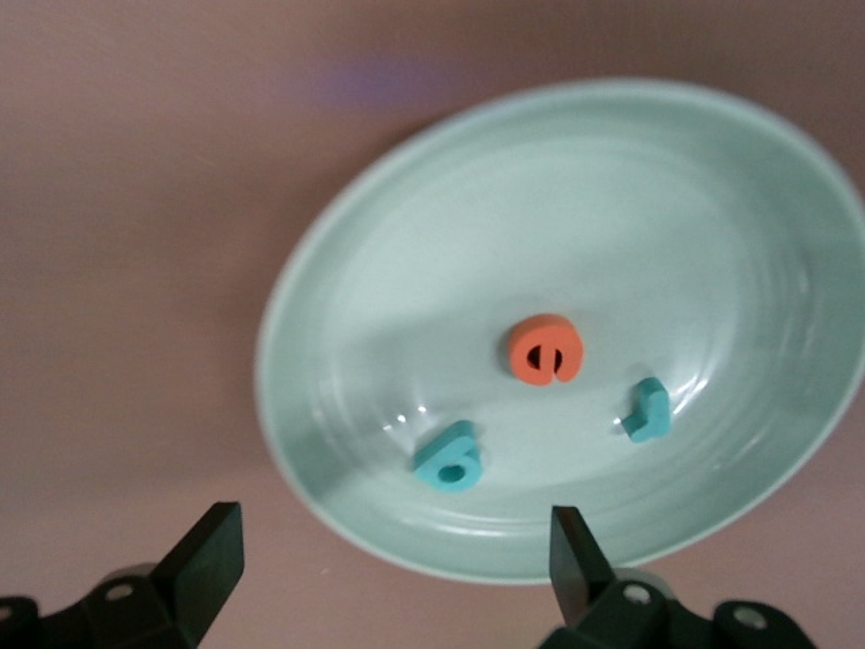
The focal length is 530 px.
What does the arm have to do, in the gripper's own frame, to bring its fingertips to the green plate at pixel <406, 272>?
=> right by 0.001 metres, then up by 0.076 metres, then forward by 0.014 metres
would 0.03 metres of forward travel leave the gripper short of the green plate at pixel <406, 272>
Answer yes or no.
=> no
